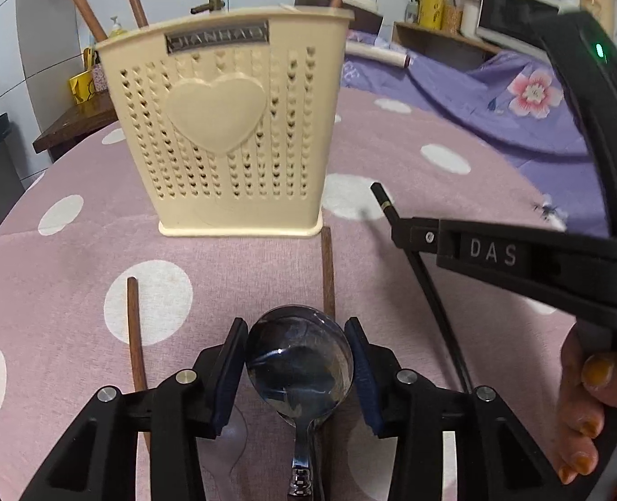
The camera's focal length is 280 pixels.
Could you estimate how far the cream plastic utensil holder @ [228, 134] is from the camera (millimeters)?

144 mm

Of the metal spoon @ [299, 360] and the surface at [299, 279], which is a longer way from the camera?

the surface at [299, 279]

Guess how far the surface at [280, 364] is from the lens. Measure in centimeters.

9.8 cm

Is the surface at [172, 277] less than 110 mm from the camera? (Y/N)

N

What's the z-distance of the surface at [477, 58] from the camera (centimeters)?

71.0 cm

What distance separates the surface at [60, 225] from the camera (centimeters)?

20.5 cm

